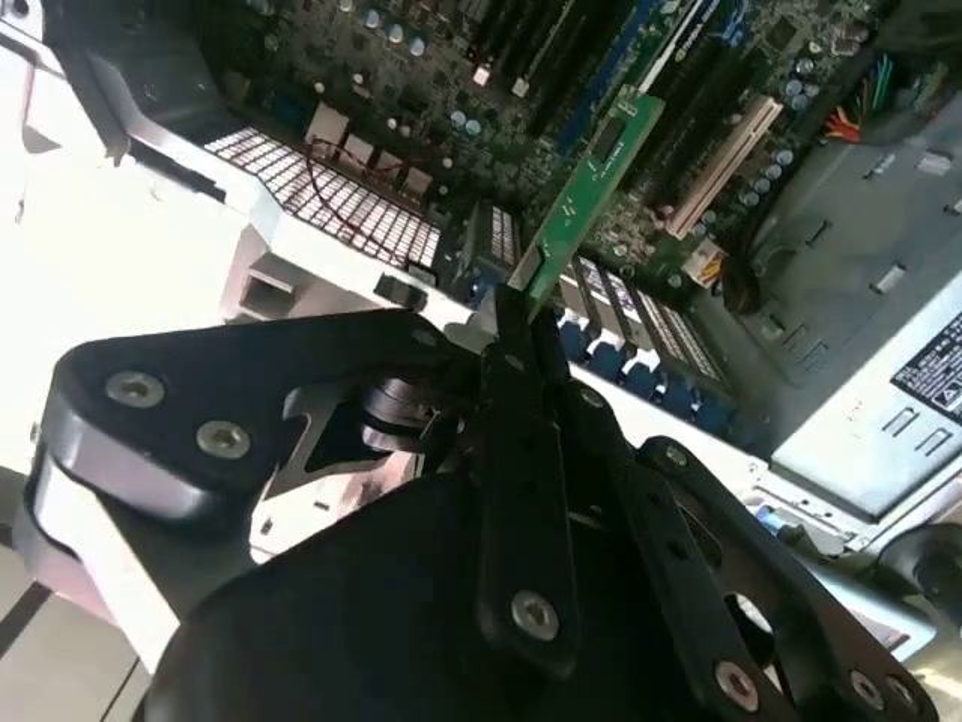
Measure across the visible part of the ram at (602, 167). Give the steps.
Real size ≈ 5.7 cm
Endpoints: (528, 291), (645, 96)
Size in the image = √((645 − 528)² + (291 − 96)²) = 227 px
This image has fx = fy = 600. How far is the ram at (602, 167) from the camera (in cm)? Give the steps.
Distance = focal length × real size / size in the image = 600 × 5.7 / 227 = 15.1 cm
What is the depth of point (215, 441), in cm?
7.3
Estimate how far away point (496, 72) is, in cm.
31.3
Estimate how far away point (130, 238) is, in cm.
39.3
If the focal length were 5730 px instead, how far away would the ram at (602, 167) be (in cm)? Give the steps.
Distance = focal length × real size / size in the image = 5730 × 5.7 / 227 = 143.9 cm
